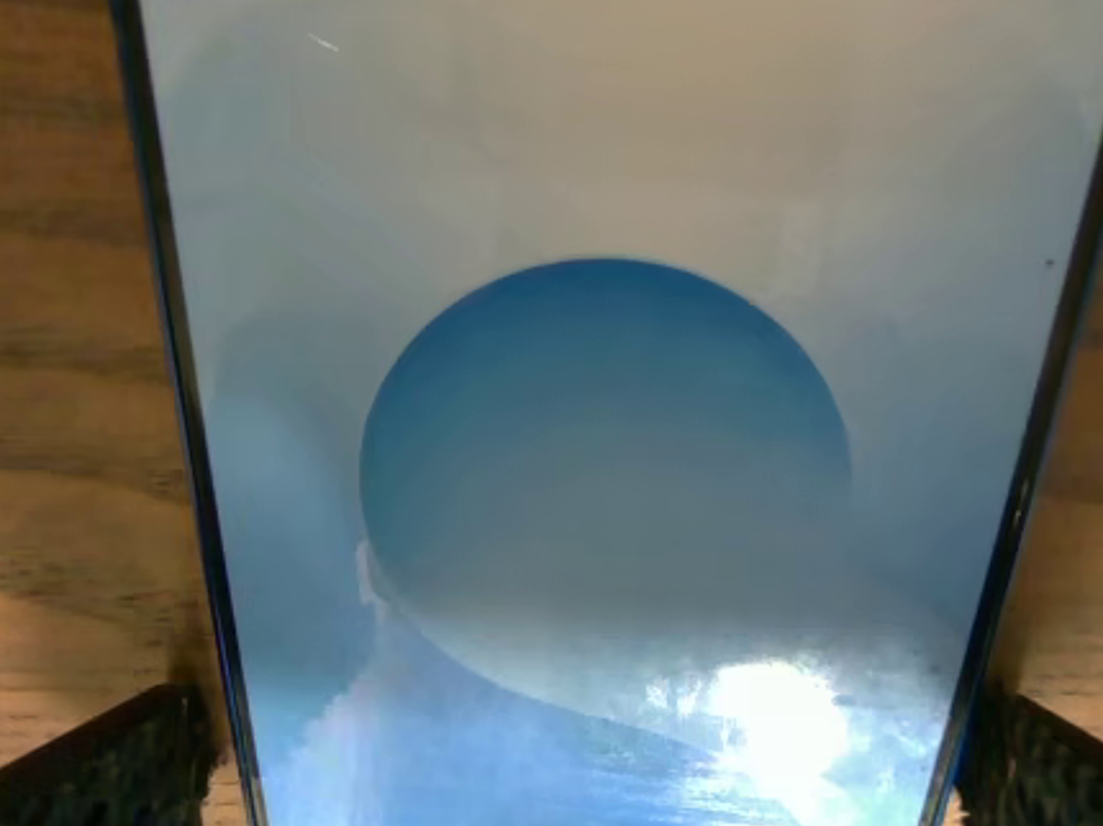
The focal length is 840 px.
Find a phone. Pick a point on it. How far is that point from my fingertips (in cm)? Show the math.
Where the fingertips would meet: pixel (583, 734), depth ≈ 9.5 cm
Phone: pixel (627, 244), depth ≈ 6.4 cm
Forward = object depth − fingertip depth = 6.4 − 9.5 = -3.1 cm
Right of the fingertips ≈ 0.4 cm
Down from the fingertips ≈ -4.9 cm
Total distance = √(forward² + right² + down²) = √((-3.1)² + 0.4² + (-4.9)²) = 5.8 cm
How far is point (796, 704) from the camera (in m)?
0.082
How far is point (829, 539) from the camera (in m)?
0.075
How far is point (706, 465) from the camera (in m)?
0.072
